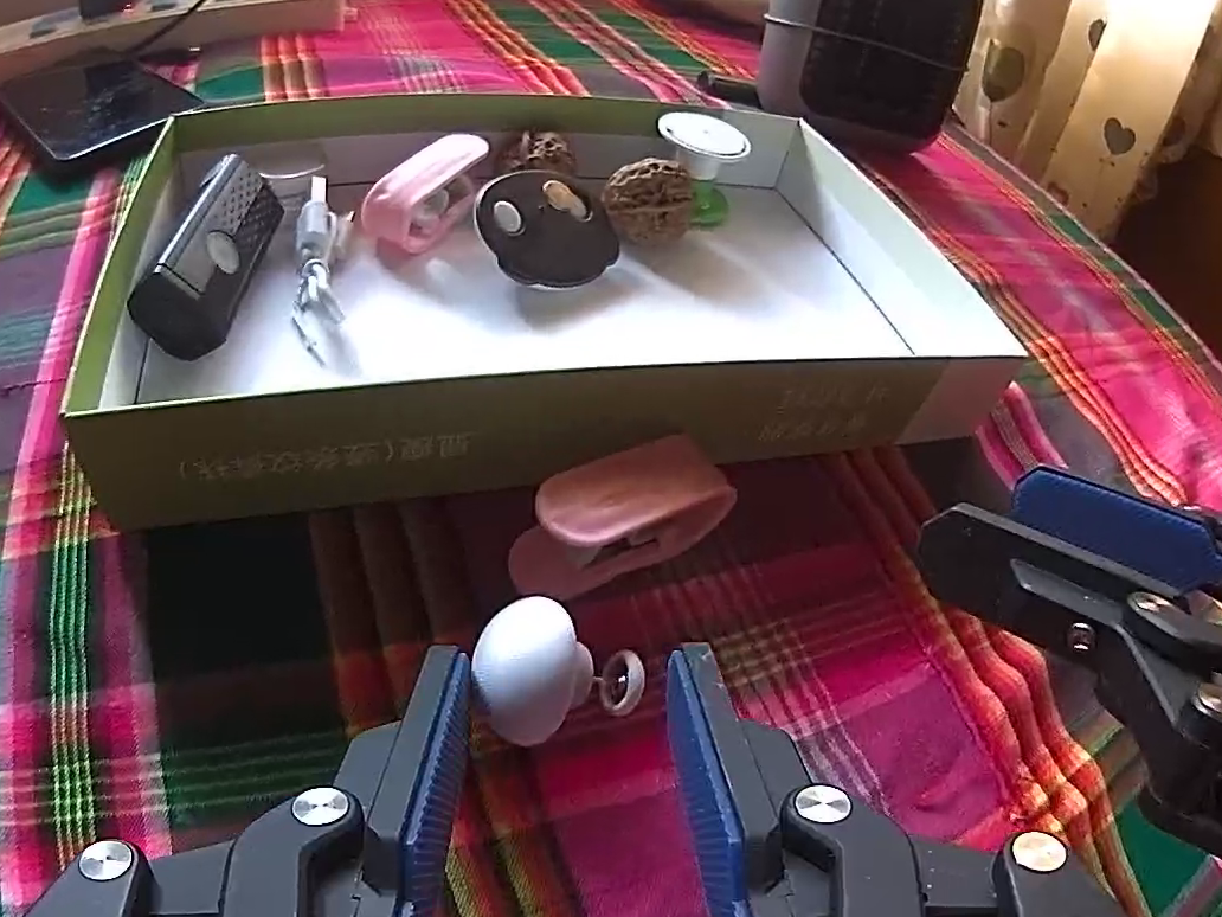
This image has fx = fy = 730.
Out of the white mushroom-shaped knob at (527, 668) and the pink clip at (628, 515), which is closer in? The white mushroom-shaped knob.
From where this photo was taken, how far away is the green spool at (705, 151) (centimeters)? 23cm.
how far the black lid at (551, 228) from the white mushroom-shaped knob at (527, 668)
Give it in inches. 5in.
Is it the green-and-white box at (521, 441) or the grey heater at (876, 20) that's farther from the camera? The grey heater.
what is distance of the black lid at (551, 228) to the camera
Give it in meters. 0.21m.
